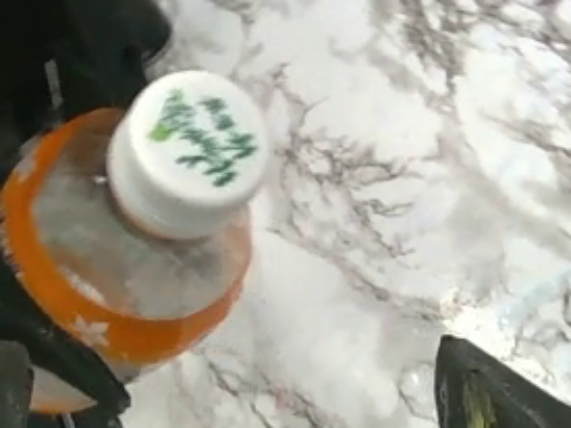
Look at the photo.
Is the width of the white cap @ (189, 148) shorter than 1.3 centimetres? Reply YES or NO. NO
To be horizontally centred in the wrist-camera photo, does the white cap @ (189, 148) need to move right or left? right
